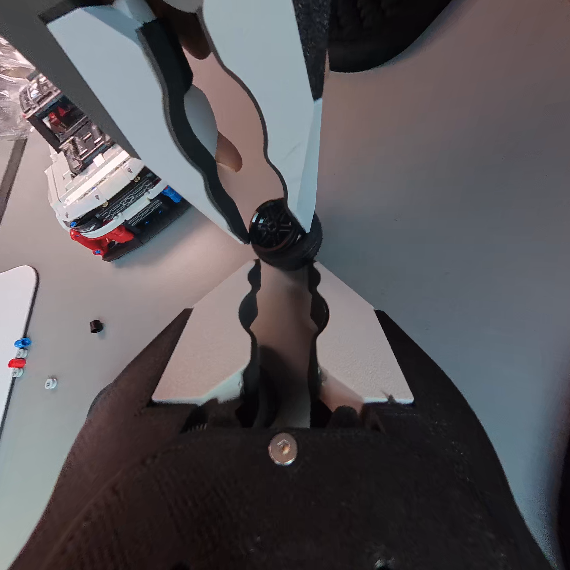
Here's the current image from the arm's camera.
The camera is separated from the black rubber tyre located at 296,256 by 5.2 inches.
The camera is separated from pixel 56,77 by 3.1 inches.
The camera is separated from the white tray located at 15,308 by 9.1 inches.
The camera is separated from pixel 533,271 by 4.8 inches.
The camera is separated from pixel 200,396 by 2.5 inches.
